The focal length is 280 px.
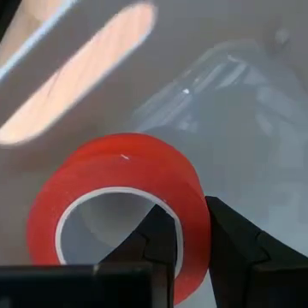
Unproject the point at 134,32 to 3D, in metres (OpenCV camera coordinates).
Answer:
(-0.009, -0.057, 0.132)

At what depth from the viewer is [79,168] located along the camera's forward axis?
0.08 meters

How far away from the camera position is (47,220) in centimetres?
8.3

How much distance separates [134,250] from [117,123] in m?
0.08

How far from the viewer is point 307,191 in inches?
4.81

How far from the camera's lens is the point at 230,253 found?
7.2 centimetres

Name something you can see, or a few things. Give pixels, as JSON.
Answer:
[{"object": "red tape roll", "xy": [117, 201]}]

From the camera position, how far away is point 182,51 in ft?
0.41

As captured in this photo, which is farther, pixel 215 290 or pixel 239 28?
pixel 239 28

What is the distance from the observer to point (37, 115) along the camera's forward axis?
0.15m

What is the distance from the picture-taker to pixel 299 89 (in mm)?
118

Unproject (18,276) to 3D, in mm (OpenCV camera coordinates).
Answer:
(-18, 16, 36)

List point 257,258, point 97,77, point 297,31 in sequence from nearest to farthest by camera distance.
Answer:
point 257,258, point 297,31, point 97,77

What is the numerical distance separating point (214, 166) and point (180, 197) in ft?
0.18

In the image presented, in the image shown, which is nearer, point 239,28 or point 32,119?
point 239,28

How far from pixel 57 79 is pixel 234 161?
98 mm

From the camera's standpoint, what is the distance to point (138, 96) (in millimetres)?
132

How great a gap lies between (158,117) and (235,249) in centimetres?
7.9
